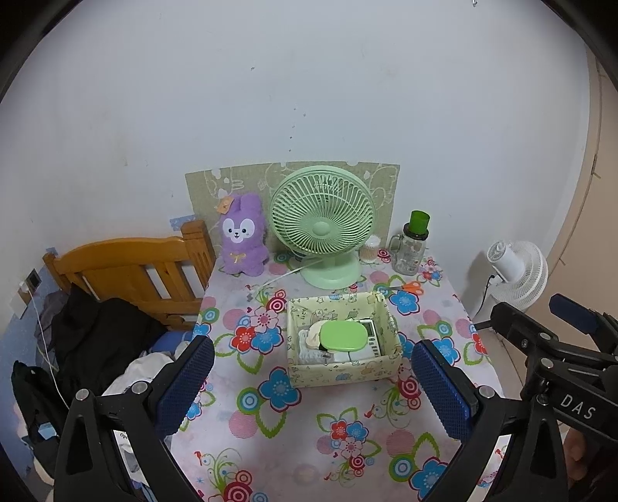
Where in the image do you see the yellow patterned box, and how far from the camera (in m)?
(340, 373), 0.378 m

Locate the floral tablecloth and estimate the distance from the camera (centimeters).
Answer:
(270,425), 36.2 centimeters

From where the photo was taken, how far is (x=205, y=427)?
1.137ft

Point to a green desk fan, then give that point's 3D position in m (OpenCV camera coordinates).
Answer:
(323, 228), at (0.024, -0.080, 0.452)

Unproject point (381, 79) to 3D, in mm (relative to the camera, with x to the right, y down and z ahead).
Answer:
(174, -470, 427)

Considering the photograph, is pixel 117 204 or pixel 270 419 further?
pixel 117 204

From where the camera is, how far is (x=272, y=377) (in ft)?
1.44

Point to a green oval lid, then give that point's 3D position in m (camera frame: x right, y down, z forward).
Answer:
[343, 335], at (0.061, 0.126, 0.440)

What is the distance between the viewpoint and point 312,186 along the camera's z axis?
41.0 centimetres

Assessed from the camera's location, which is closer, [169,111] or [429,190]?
[169,111]

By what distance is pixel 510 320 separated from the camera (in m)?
0.10

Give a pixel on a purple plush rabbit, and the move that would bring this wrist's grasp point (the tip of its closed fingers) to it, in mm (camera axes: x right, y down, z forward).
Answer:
(242, 234), offset (-179, -126, 469)

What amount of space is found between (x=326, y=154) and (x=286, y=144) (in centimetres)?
10.7

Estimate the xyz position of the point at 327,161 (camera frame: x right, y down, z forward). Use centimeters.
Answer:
(4.2, -28.2, 57.6)

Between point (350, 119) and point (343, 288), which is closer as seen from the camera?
point (350, 119)

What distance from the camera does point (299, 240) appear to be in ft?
1.59

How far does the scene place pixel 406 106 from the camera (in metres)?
0.47

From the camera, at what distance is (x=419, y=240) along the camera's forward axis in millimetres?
574

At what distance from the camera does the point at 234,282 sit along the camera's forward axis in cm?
64.8

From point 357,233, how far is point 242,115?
1.312ft

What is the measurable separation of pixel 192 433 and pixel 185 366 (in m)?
0.41

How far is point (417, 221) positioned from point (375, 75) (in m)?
0.39
